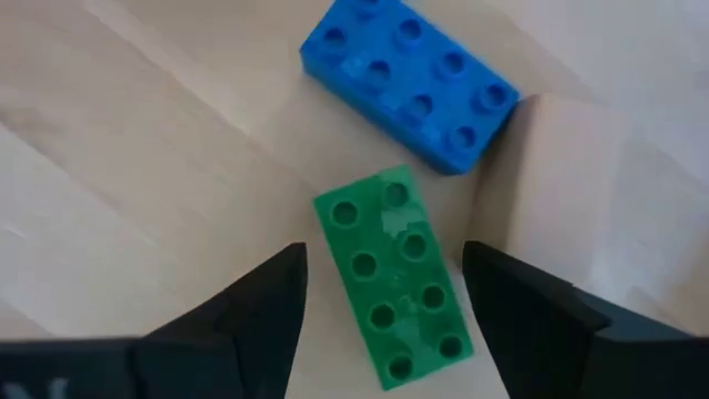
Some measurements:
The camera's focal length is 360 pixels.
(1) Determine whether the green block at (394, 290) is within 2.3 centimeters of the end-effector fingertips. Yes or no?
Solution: Yes
